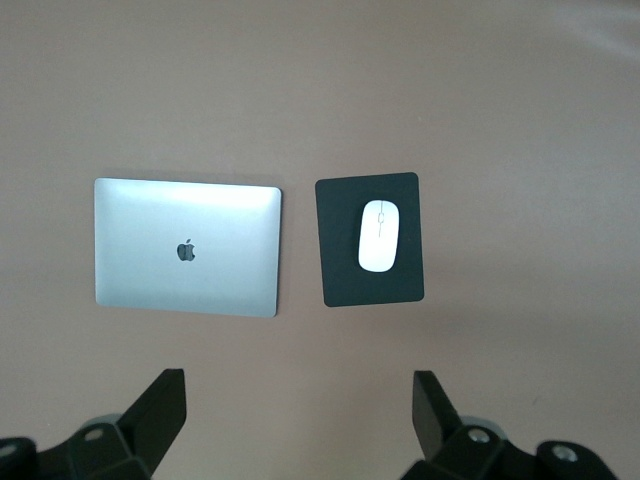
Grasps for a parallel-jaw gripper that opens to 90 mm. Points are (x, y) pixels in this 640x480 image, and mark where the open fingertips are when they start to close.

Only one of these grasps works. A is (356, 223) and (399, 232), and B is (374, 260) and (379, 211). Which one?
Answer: A

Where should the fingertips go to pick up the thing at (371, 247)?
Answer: [[353, 233], [401, 237]]

